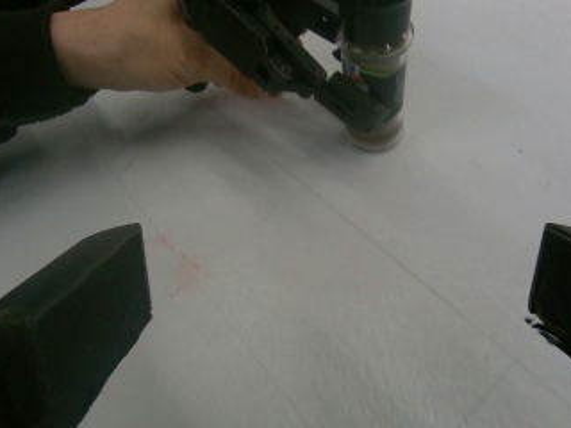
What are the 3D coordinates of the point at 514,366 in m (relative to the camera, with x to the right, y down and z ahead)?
(0.108, 0.072, 0.177)

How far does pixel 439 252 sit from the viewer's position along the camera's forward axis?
21.5 centimetres

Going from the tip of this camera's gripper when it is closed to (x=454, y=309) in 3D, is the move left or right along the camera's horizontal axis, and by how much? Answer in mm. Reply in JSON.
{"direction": "right", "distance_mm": 73}

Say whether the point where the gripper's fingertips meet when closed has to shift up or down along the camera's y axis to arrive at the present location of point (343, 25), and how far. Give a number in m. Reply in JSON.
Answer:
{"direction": "up", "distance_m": 0.104}

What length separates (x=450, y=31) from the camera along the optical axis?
32.3 cm

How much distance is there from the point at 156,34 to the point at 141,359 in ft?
0.60

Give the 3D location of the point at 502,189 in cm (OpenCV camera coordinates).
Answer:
(13.3, -1.5, 23.0)

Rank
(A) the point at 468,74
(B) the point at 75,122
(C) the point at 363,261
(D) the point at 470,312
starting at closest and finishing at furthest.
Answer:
(D) the point at 470,312
(C) the point at 363,261
(A) the point at 468,74
(B) the point at 75,122

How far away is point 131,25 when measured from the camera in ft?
0.76

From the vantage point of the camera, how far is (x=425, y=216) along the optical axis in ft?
0.75

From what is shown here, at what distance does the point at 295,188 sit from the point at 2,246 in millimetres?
203

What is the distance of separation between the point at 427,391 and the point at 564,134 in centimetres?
19.1

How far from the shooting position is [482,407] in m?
0.17

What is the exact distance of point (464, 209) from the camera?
0.745ft

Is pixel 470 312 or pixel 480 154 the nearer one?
pixel 470 312

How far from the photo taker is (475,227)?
0.22 meters

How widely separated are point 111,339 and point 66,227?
0.747 feet

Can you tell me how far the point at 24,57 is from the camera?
243 millimetres

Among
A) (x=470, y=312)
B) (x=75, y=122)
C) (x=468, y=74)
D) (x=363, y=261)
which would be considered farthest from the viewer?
(x=75, y=122)

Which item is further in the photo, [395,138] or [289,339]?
[395,138]

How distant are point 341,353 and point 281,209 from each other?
0.10 metres

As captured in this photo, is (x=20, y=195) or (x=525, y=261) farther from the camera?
(x=20, y=195)

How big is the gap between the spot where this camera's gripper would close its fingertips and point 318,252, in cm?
11.7

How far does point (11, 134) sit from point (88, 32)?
122mm

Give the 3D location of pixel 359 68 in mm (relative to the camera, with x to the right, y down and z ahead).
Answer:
(41, -80, 211)

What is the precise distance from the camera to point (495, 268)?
20.4 centimetres

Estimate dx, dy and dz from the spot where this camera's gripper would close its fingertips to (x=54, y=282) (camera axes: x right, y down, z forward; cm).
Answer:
(-5.3, 0.5, -4.5)
